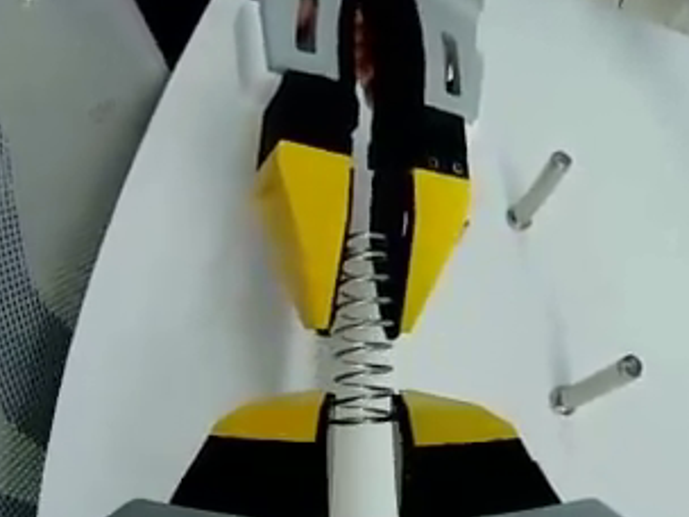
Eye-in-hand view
**Question:** Depth reading at the point at <520, 46>?
a: 0.41 metres
b: 0.19 metres
c: 0.28 metres
d: 0.12 metres
**Answer:** a

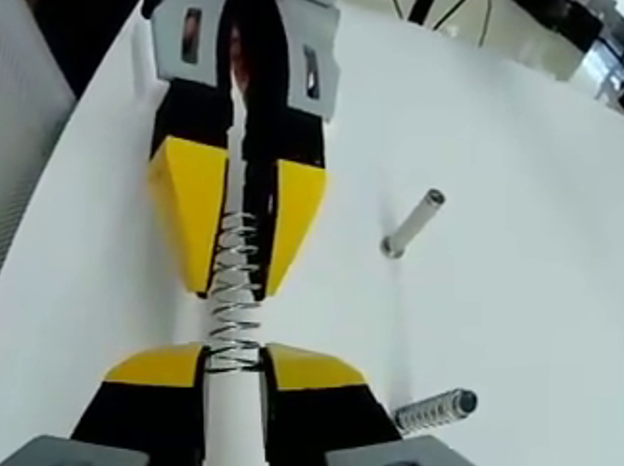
**Question:** Depth reading at the point at <72, 313>?
a: 0.18 metres
b: 0.06 metres
c: 0.10 metres
**Answer:** a

